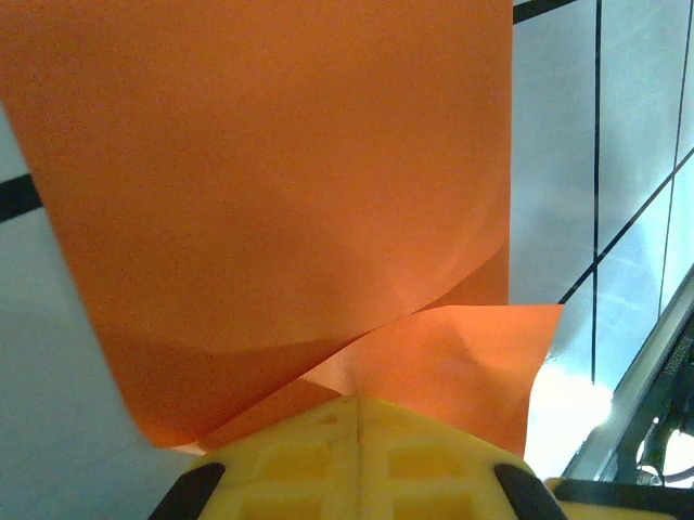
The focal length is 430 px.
- How much greater is the camera distance to pixel (560, 241) than to pixel (425, 143) in centimeters?
- 5.6 centimeters
- Tell which is farther away: pixel (589, 469) or pixel (195, 116).
- pixel (589, 469)
- How far away does pixel (176, 310) sit from the point where this was shot in centimeters?
- 6.4 centimeters
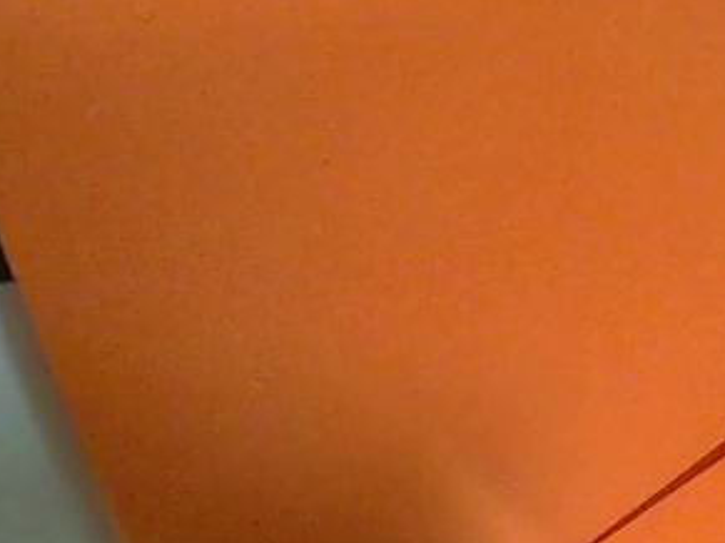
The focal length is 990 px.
- How far away does pixel (188, 481) sit from the point where this was shot in centimeters?
- 7.4 centimeters
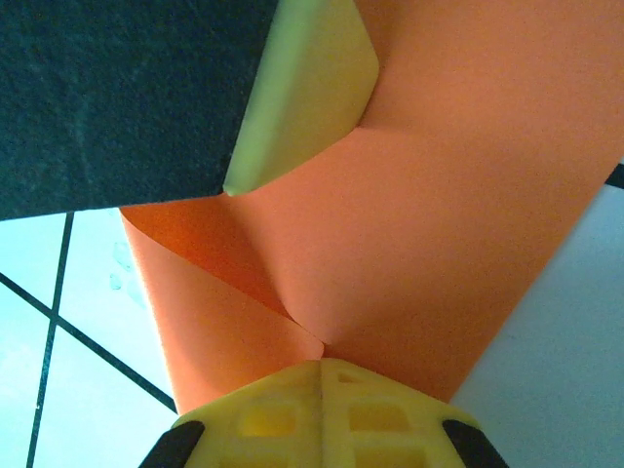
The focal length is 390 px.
- How far away does pixel (211, 297) sit from the point where this was shot in centimeters?
- 10.2 centimeters
